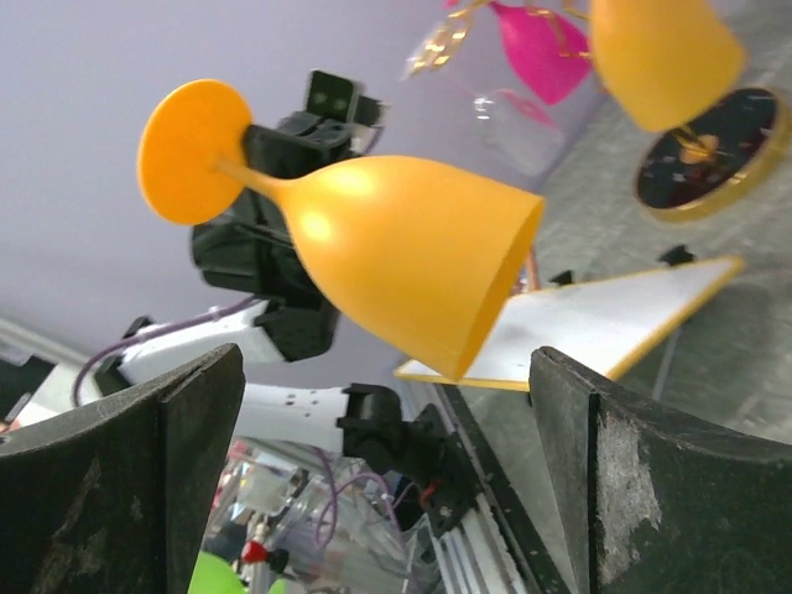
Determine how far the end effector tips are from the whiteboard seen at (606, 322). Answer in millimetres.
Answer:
About 294 millimetres from the whiteboard seen at (606, 322).
